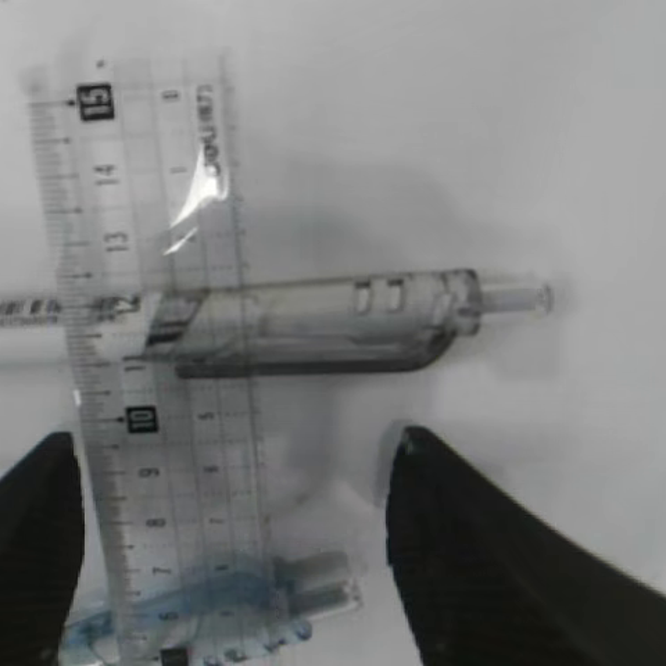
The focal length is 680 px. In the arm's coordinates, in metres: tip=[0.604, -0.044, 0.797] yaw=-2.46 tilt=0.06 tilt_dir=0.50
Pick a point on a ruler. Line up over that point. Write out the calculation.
Ruler: pixel (156, 361)
Where the gripper would land: (232, 449)
Gap right in the image ≈ -0.013 m
Gap up in the image ≈ 0.018 m
Image right, in the arm's axes = (cos(yaw), sin(yaw)) = (cos(-2.46), sin(-2.46)) = (-0.777, -0.630)
Image up, in the arm's axes = (-sin(yaw), cos(yaw)) = (0.630, -0.777)
Move = gap right × image right + gap up × image up = -0.013 × (-0.777, -0.630) + 0.018 × (0.630, -0.777) = (0.021, -0.006) m
New position = tip + move = (0.604, -0.044) + (0.021, -0.006) = (0.625, -0.050) m
Distance to move = √(0.021² + (-0.006)²) = 0.022 m
Lined up to begin with (within 0.02 m)? 0.022 ≥ 0.02, so no
